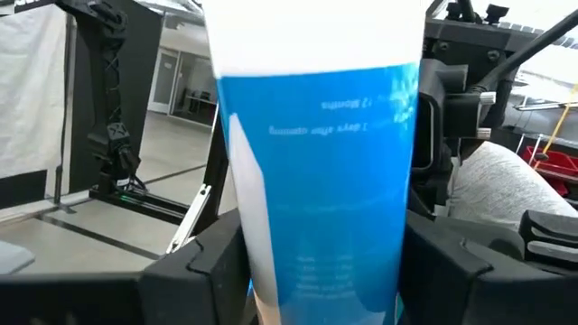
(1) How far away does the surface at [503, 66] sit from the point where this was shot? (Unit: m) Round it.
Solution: Roughly 0.17 m.
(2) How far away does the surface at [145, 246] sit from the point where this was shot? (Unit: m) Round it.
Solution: Roughly 1.93 m.
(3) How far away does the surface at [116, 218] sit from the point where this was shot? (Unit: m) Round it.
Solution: Roughly 2.18 m.
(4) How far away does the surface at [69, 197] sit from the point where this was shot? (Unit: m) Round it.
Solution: Roughly 2.22 m.
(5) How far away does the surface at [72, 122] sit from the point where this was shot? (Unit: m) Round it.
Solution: Roughly 2.07 m.
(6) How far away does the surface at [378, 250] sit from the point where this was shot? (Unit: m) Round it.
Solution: Roughly 0.08 m.
